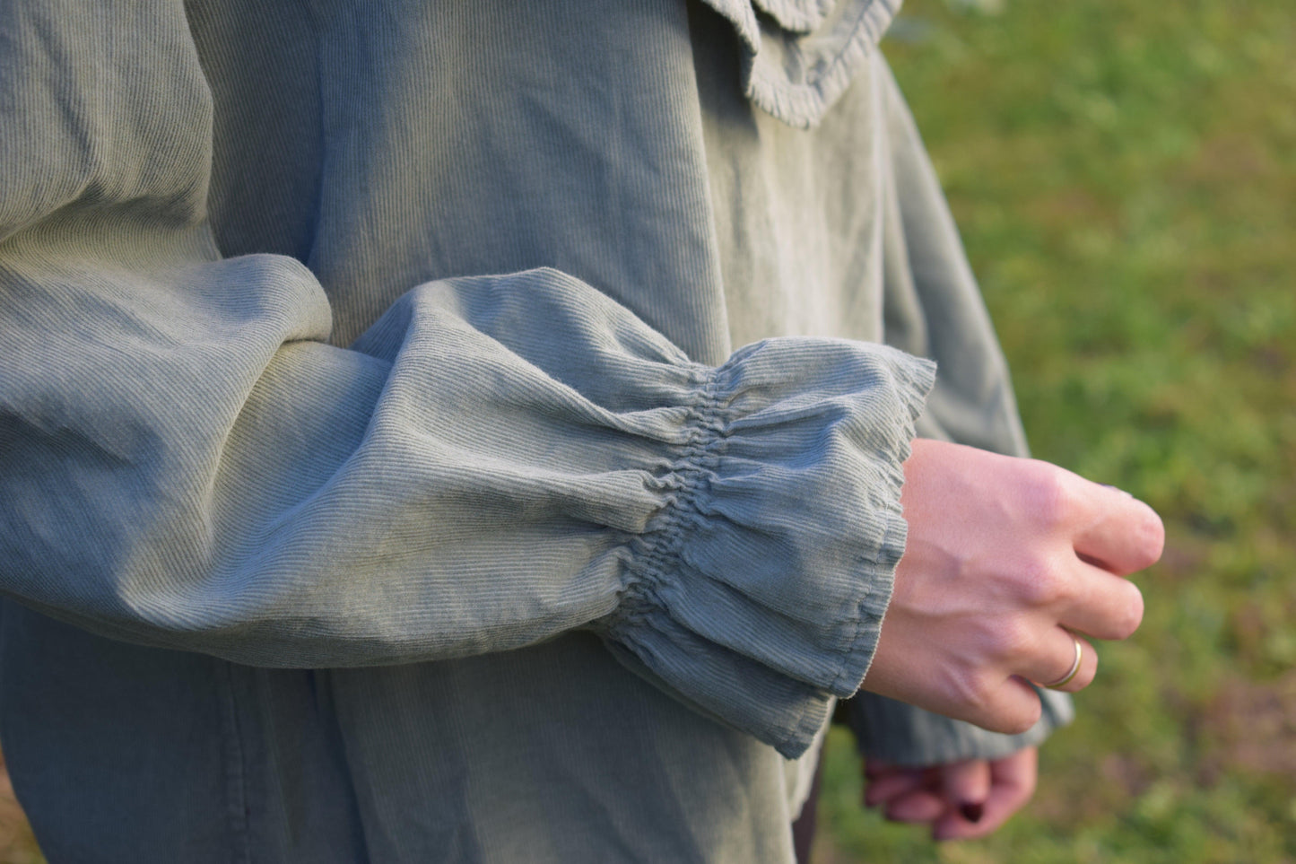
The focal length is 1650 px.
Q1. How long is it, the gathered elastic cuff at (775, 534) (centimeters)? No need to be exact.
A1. About 12 centimetres.

